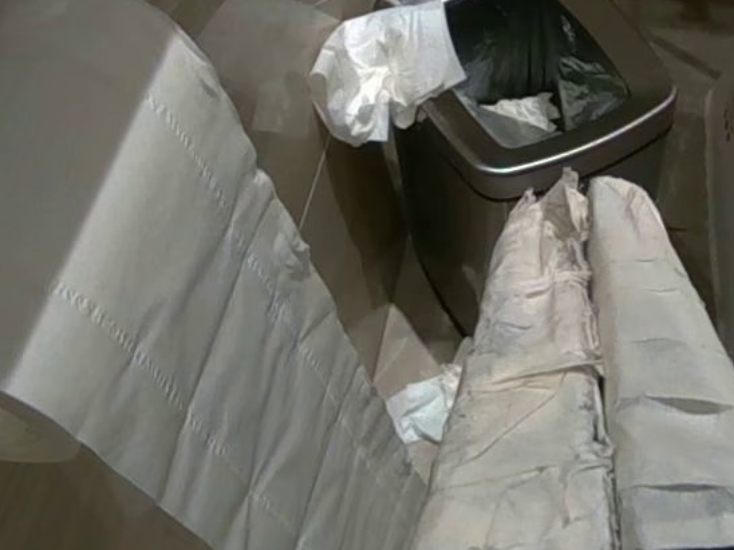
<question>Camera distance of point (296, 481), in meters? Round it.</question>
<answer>Roughly 0.31 meters.</answer>
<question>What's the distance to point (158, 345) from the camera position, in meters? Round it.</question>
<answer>0.23 meters, roughly.</answer>
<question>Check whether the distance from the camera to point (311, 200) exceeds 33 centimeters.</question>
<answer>Yes.</answer>
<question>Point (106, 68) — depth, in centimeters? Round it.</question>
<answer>Somewhere near 22 centimeters.</answer>
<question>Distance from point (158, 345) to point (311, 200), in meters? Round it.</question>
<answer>That's roughly 0.41 meters.</answer>
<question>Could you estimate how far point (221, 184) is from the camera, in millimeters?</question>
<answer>Depth: 254 millimeters.</answer>
